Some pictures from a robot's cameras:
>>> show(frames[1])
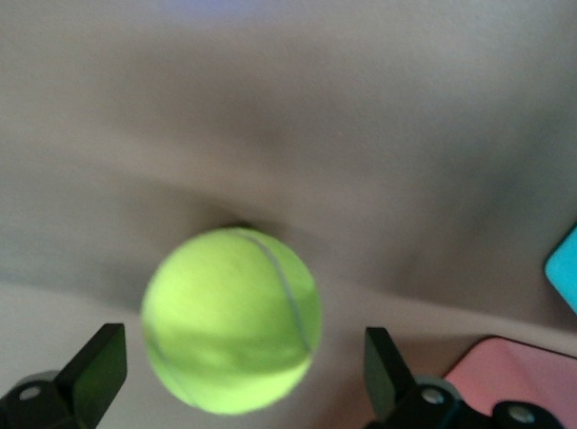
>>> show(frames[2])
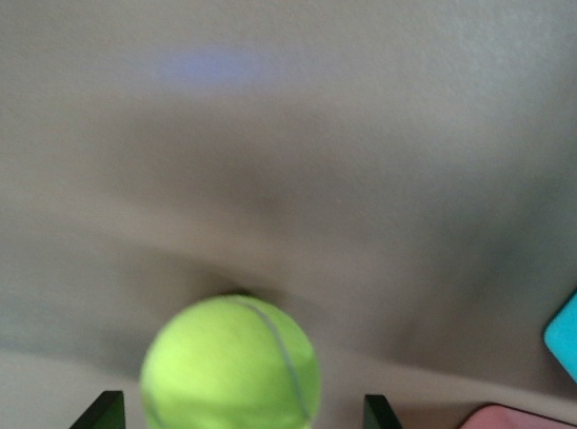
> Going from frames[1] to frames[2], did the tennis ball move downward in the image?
yes
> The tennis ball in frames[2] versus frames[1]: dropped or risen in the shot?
dropped
